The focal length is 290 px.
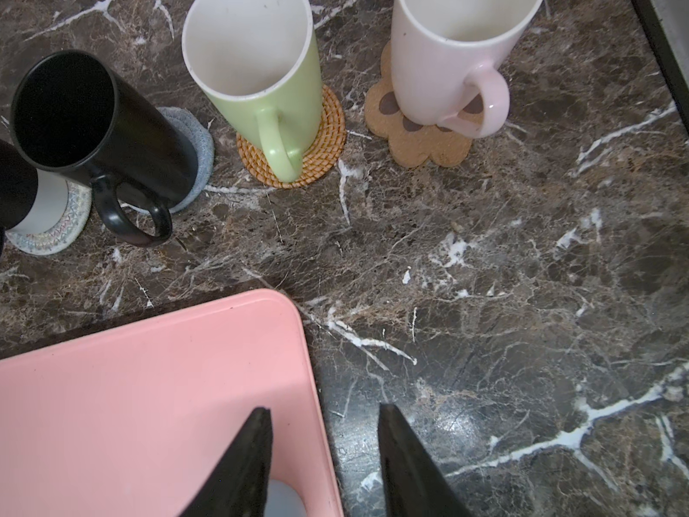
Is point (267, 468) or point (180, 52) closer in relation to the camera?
point (267, 468)

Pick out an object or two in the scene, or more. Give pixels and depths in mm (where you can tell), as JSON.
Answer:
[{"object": "whitish", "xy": [56, 223], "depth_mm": 272}, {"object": "light green cup", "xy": [265, 67], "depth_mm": 234}, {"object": "rattan coaster", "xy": [315, 147]}, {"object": "paw coaster", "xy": [417, 139], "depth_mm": 266}, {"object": "white-pink cup", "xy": [449, 58], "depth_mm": 171}]

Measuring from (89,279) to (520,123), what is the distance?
0.433 metres

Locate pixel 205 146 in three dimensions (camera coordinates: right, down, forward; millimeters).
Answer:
(-137, -102, 274)

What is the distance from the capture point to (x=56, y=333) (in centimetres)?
26.8

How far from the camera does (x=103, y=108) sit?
0.741 ft

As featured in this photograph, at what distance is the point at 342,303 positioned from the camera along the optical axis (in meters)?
0.261

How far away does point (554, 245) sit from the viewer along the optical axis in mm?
258

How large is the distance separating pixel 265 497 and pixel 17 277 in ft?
1.208

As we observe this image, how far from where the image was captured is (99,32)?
30.2 centimetres

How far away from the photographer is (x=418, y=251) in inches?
10.33

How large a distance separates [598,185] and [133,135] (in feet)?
1.210

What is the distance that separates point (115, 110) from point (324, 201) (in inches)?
6.46

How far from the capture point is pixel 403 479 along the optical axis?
0.230 feet

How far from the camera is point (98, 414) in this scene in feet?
0.842

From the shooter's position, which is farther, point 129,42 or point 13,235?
point 129,42

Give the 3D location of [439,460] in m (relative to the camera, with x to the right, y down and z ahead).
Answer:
(0.077, 0.155, 0.245)

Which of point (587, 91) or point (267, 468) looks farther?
point (587, 91)
